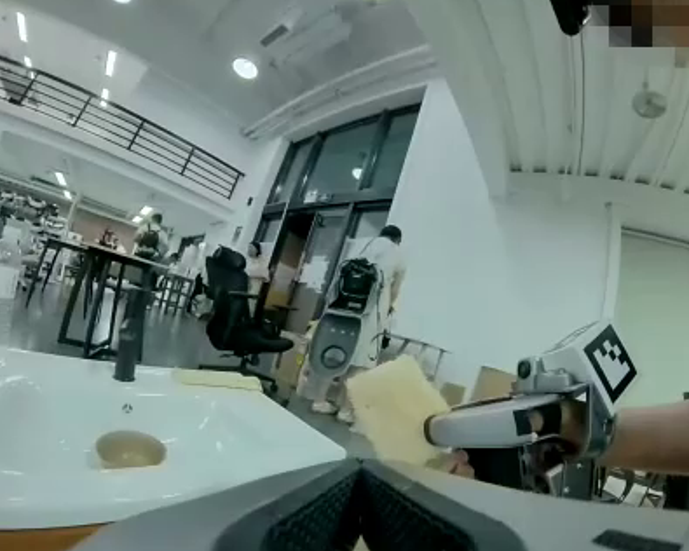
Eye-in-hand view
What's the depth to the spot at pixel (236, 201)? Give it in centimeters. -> The spot at pixel (236, 201) sits about 607.8 centimeters away.
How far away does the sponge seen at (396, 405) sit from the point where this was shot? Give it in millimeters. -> Around 186 millimeters.
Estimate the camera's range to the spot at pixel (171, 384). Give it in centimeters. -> Maybe 47.0 centimeters.
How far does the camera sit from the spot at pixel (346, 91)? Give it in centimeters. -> Depth: 460.3 centimeters.
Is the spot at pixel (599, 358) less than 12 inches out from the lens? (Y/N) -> Y
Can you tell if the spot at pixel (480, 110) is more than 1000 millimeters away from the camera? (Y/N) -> Y
